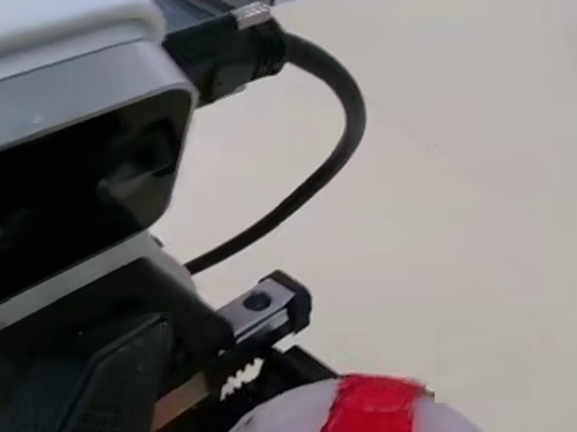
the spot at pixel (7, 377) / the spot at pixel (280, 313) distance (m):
0.06
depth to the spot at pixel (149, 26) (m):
0.10
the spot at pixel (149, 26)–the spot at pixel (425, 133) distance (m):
0.40
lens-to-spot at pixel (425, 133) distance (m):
0.49
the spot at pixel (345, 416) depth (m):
0.09
